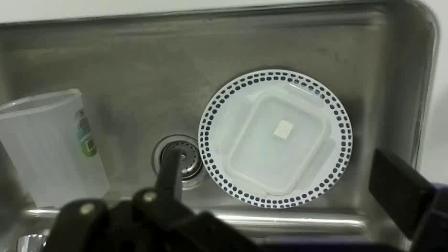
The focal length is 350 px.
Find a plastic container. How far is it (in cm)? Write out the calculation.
Pixel: (52, 155)
Endpoints: (12, 162), (91, 138)
Span in the image = √((91 - 12)² + (162 - 138)²) = 83 px
Actual span ≈ 15.7 cm
Distance from the camera = focal length · actual span / span in the image = 350 · 15.7 / 83 = 66.2 cm
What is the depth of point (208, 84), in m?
0.611
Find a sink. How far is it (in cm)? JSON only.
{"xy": [116, 64], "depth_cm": 62.3}
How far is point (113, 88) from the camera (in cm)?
64.4
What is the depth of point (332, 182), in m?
0.630
